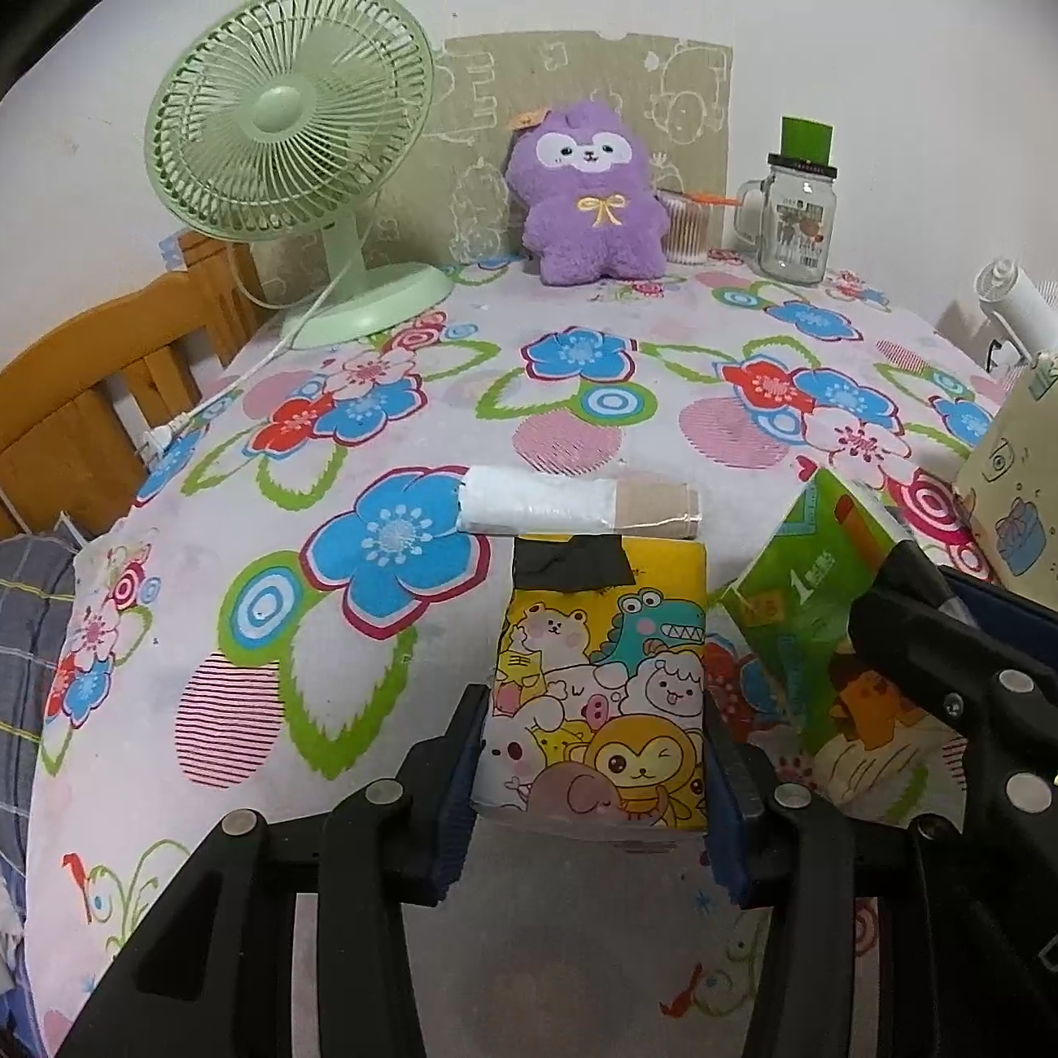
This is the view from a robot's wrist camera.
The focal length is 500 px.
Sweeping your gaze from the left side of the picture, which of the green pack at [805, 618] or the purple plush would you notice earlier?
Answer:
the purple plush
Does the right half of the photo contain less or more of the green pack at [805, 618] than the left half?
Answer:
more
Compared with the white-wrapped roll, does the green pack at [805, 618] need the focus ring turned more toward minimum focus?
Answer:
yes
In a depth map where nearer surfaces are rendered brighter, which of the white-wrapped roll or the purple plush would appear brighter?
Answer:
the white-wrapped roll
